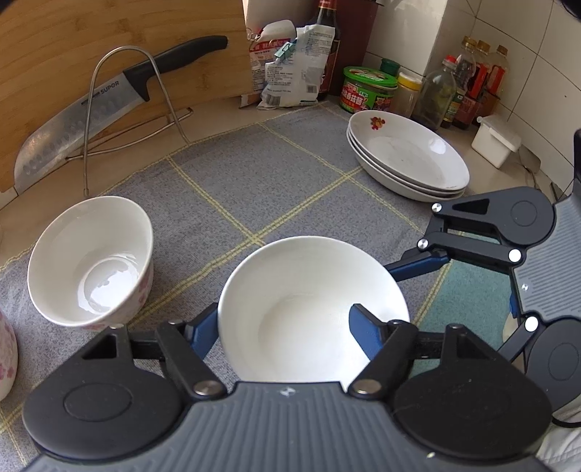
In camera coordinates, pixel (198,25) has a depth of 0.24 m.
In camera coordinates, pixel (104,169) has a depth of 0.27 m.
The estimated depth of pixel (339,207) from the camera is 0.28 m.
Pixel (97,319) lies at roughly 0.12 m from the camera.
